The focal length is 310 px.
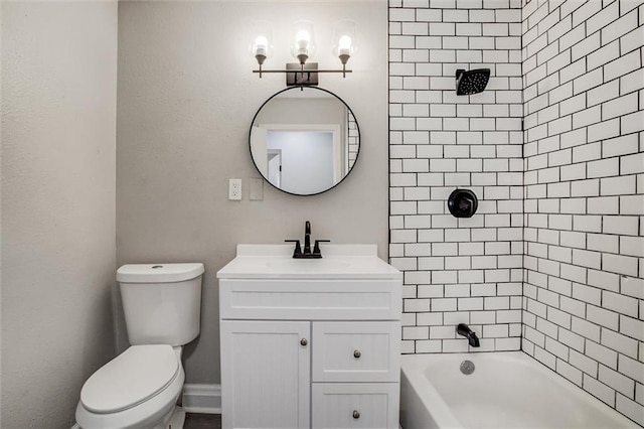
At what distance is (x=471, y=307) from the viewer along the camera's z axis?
1.78 meters

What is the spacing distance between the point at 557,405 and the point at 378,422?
2.85 ft

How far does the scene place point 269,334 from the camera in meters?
1.34

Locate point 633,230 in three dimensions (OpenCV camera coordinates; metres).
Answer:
(1.18, 0.06, 1.18)

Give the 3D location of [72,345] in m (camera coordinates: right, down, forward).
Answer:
(-1.18, 0.62, 1.48)

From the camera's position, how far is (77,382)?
59.3 inches

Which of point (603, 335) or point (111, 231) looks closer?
point (603, 335)

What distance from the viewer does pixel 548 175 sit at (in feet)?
5.19

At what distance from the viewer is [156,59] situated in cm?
178

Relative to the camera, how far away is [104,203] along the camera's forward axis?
1699mm

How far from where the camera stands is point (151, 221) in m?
1.79

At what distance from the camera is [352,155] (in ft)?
5.79

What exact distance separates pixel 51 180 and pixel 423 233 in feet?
5.96

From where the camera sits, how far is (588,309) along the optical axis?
1.37 meters

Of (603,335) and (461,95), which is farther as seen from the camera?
(461,95)

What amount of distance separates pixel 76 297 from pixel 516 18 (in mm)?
2760

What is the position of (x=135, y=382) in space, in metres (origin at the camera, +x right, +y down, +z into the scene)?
(-0.75, 0.67, 1.25)

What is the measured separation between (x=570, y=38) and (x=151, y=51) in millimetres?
2152

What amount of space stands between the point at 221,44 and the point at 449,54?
130 cm

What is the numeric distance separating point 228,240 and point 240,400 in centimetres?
82
